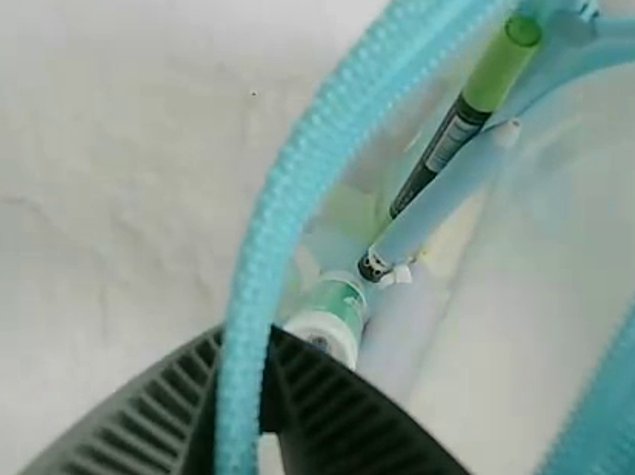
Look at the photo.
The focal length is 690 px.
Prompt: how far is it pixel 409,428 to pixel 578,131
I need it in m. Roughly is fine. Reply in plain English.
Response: Approximately 0.22 m.

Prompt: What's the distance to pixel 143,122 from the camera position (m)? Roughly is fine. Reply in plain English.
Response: Looks like 0.29 m.

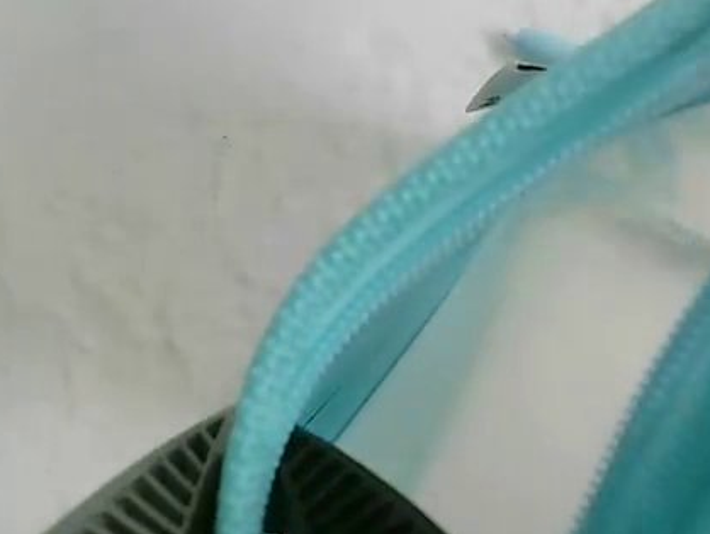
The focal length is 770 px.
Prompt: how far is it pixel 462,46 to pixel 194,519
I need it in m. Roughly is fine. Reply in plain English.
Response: Approximately 0.24 m.

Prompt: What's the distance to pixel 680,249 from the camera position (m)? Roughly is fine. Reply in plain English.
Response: Looks like 0.30 m.

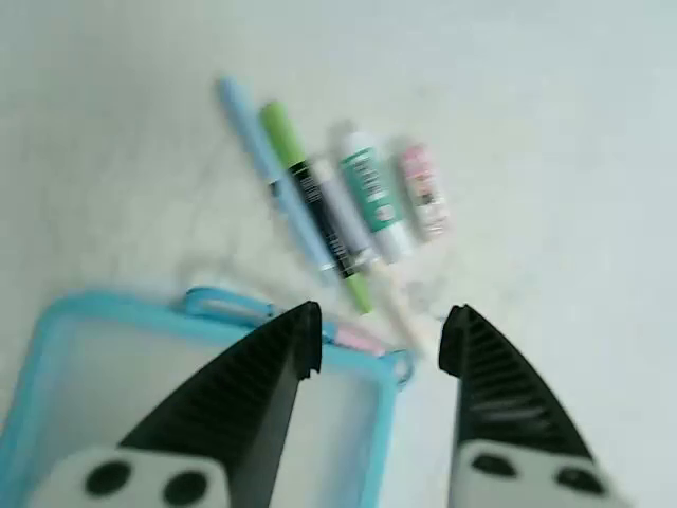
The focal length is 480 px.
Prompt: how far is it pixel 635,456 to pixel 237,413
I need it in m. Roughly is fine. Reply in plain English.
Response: Approximately 0.32 m.

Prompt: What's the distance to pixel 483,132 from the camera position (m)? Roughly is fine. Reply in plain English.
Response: Looks like 0.32 m.

